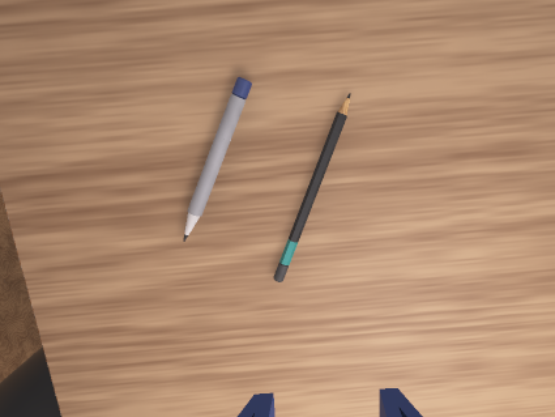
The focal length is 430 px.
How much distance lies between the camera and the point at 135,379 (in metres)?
0.351

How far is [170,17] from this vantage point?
292 mm

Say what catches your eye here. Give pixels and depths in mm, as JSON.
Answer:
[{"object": "pen", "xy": [217, 152], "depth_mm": 297}, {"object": "pencil", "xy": [312, 191], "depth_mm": 300}]

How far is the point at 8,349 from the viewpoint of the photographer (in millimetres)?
747

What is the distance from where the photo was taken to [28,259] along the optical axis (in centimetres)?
33.5

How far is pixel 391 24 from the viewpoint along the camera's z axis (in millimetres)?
280

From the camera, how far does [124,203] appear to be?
12.62 inches

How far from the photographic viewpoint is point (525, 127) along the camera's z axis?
11.23 inches

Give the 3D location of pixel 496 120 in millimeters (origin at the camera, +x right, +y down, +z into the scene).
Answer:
(153, -61, 286)

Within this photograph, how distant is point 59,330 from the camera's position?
0.346 metres
